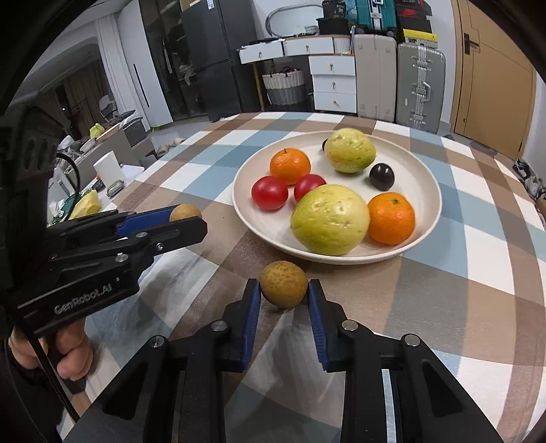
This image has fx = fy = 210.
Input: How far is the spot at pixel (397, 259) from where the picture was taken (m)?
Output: 0.145 m
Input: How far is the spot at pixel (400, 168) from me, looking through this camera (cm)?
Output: 20.4 cm
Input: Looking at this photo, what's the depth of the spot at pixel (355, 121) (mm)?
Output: 340 mm
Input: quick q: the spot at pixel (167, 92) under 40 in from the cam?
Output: no
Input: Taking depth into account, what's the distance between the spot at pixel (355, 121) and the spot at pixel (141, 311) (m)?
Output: 0.435 m
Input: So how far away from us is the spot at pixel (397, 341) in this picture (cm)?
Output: 6.8 cm
